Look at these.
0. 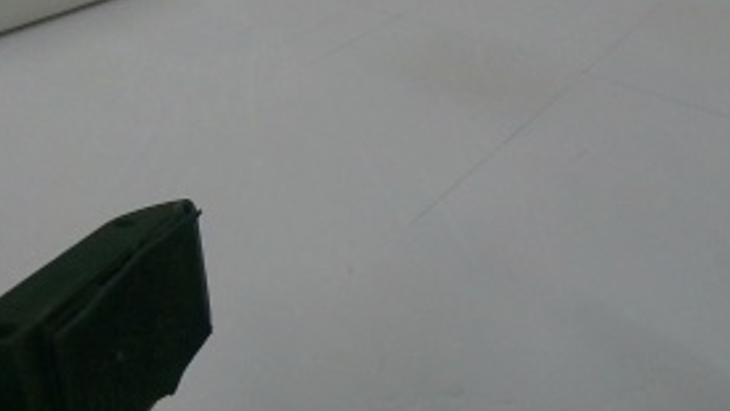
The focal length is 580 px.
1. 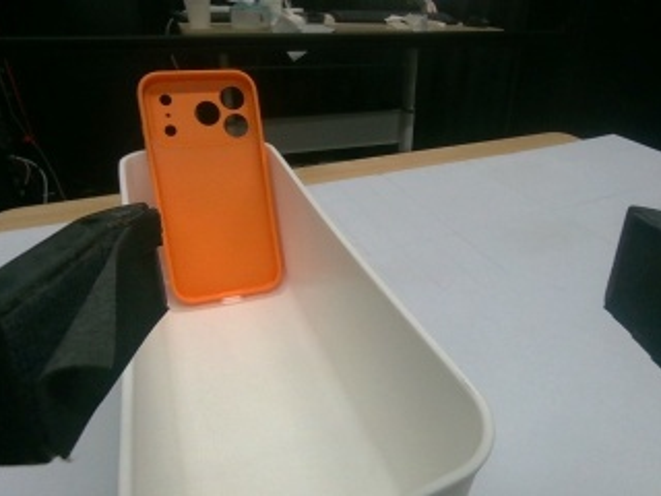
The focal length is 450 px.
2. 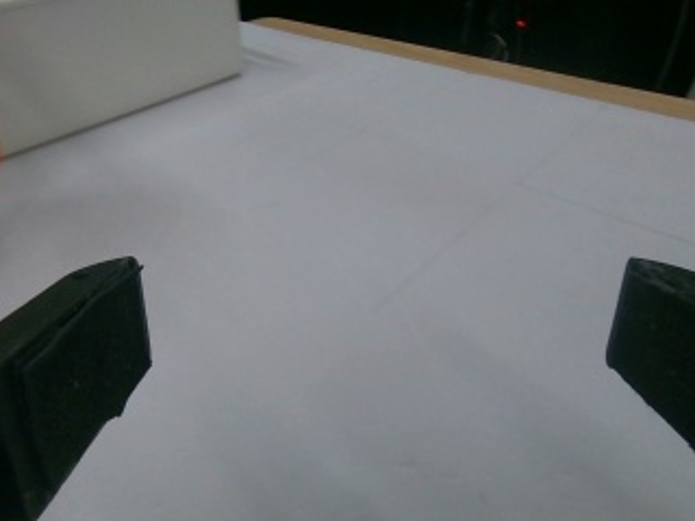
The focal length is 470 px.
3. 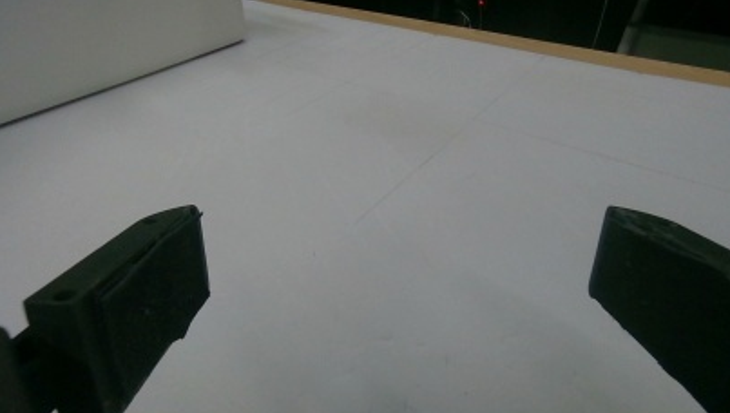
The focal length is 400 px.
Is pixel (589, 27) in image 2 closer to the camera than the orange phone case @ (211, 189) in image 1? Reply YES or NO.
NO

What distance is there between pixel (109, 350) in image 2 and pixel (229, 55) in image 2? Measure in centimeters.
approximately 40.4 cm

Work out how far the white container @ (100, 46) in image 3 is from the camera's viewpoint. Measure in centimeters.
approximately 32.8 cm

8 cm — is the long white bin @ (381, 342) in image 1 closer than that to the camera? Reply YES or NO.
NO

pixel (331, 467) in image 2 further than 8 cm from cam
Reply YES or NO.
YES

